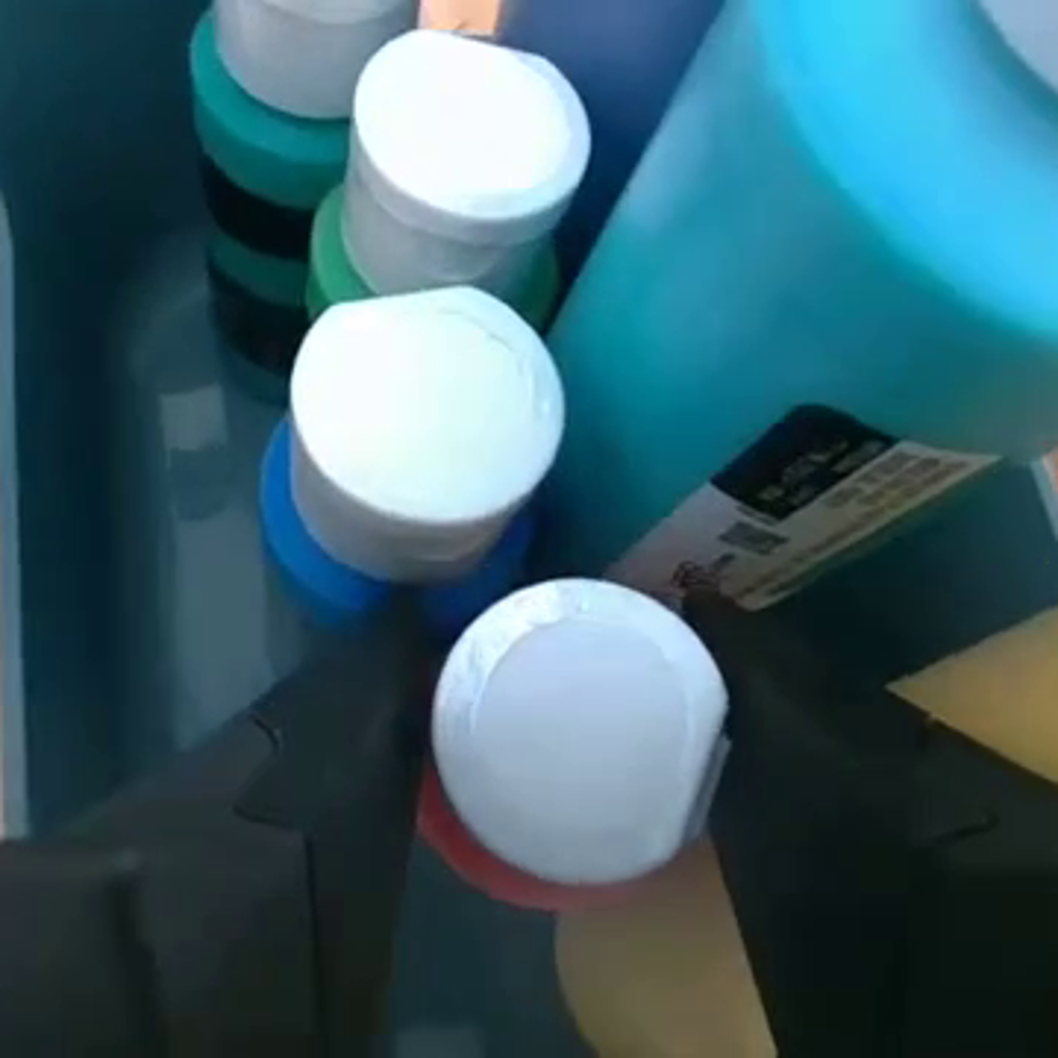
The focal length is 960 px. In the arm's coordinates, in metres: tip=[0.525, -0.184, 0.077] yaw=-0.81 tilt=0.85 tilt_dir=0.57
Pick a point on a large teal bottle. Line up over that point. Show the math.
Large teal bottle: at (927, 265)
Going straight down, the gripper lands at: (569, 696)
Gap right in the image ≈ 0.009 m
Gap up in the image ≈ 0.014 m
Image right, in the arm's axes = (cos(yaw), sin(yaw)) = (cos(-0.81), sin(-0.81)) = (0.689, -0.724)
Image up, in the arm's axes = (-sin(yaw), cos(yaw)) = (0.724, 0.689)
Move = gap right * image right + gap up * image up = 0.009 * (0.689, -0.724) + 0.014 * (0.724, 0.689) = (0.016, 0.003) m
New position = tip + move = (0.525, -0.184) + (0.016, 0.003) = (0.541, -0.181) m
Length of the move = sqrt(0.016^2 + 0.003^2) = 0.016 m
Already lined up (within 0.02 m)? 0.016 < 0.02, so yes
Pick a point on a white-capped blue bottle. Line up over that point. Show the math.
White-capped blue bottle: at (421, 436)
Going straight down, the gripper lands at: (569, 696)
Gap right in the image ≈ -0.021 m
Gap up in the image ≈ 0.019 m
Image right, in the arm's axes = (cos(yaw), sin(yaw)) = (cos(-0.81), sin(-0.81)) = (0.689, -0.724)
Image up, in the arm's axes = (-sin(yaw), cos(yaw)) = (0.724, 0.689)
Move = gap right * image right + gap up * image up = -0.021 * (0.689, -0.724) + 0.019 * (0.724, 0.689) = (-0.001, 0.028) m
New position = tip + move = (0.525, -0.184) + (-0.001, 0.028) = (0.524, -0.156) m
Length of the move = sqrt((-0.001)^2 + 0.028^2) = 0.028 m
Already lined up (within 0.02 m)? 0.028 >= 0.02, so no
